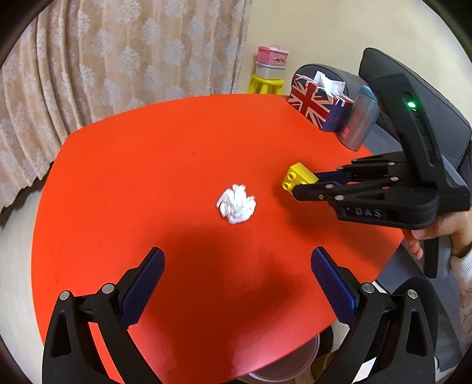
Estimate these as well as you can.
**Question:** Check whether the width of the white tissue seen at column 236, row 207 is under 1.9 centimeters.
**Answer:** no

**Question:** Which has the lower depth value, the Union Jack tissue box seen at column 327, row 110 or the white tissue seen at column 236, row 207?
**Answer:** The white tissue is in front.

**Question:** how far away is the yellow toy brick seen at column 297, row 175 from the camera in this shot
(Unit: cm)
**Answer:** It's 19.2 centimeters away.

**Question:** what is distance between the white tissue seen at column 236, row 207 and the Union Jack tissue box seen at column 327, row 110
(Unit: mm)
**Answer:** Roughly 343 millimeters in a straight line.

